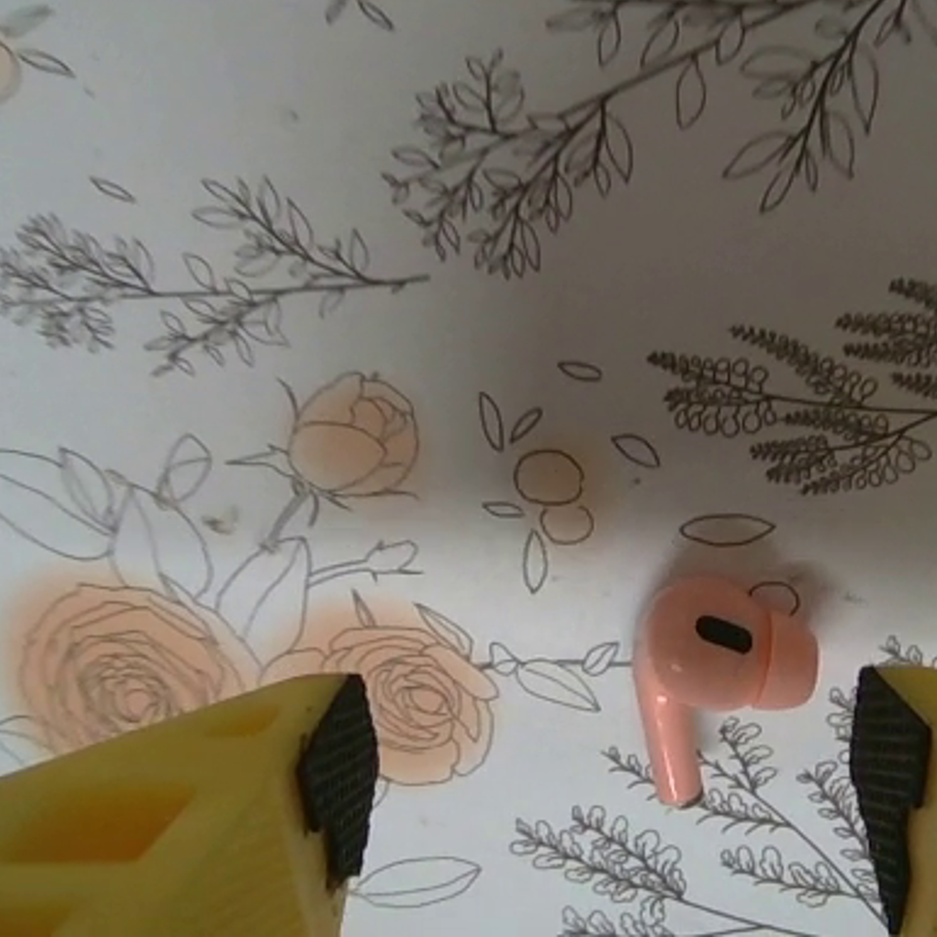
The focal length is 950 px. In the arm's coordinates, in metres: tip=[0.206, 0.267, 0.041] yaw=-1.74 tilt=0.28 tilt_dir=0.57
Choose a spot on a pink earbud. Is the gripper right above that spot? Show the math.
Pink earbud: pixel (719, 651)
Spot straight below the gripper: (642, 623)
Offset right in the picture ≈ 0.009 m
Offset up in the picture ≈ -0.003 m
Picture right, in the arm's axes = (cos(yaw), sin(yaw)) = (cos(-1.74), sin(-1.74)) = (-0.168, -0.986)
Picture up, in the arm's axes = (-sin(yaw), cos(yaw)) = (0.986, -0.168)
Move = offset right × picture right + offset up × picture up = 0.009 × (-0.168, -0.986) + (-0.003) × (0.986, -0.168) = (-0.004, -0.008) m
Goal = tip + move = (0.206, 0.267) + (-0.004, -0.008) = (0.202, 0.259) m
Distance to move = √((-0.004)² + (-0.008)²) = 0.009 m
Lined up (within 0.02 m)? 0.009 < 0.02, so yes
